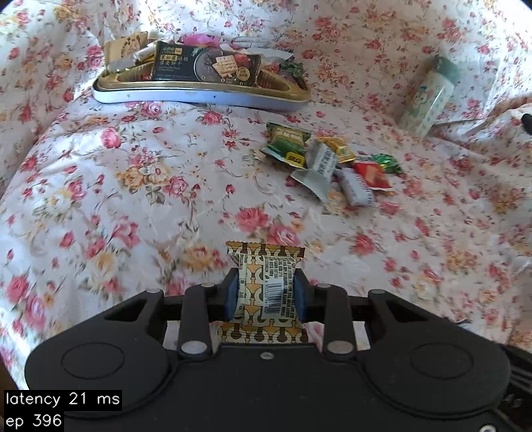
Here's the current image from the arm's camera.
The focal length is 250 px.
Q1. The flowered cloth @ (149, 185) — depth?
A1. approximately 20.1 cm

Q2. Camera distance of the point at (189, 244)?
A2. approximately 18.2 cm

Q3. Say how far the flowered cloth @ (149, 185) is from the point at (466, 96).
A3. approximately 58.6 cm

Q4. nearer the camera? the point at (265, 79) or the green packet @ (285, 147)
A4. the green packet @ (285, 147)

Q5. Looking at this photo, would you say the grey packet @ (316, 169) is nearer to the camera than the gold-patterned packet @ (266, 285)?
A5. no

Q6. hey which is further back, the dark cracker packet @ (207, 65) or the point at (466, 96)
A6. the point at (466, 96)

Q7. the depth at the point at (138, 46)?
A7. approximately 27.9 cm

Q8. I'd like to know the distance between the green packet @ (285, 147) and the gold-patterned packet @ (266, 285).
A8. approximately 15.6 cm

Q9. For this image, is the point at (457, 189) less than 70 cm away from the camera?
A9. yes

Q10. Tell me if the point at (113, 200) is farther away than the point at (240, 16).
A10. no

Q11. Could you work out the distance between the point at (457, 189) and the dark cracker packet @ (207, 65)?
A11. approximately 44.9 cm

